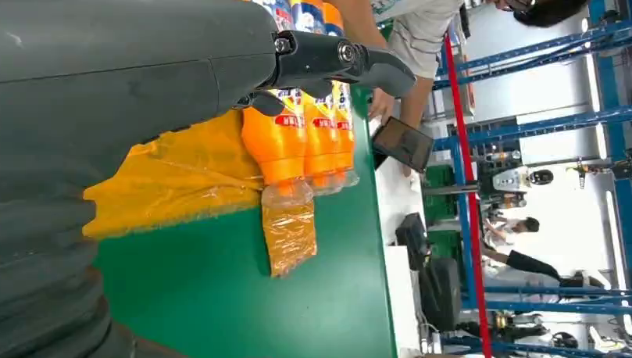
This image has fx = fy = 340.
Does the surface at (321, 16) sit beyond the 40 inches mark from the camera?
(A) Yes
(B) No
(B) No
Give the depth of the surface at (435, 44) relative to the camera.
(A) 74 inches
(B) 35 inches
(B) 35 inches
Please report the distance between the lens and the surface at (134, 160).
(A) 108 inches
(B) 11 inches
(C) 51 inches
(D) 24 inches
(B) 11 inches
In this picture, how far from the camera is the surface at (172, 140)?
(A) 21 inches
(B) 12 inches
(B) 12 inches
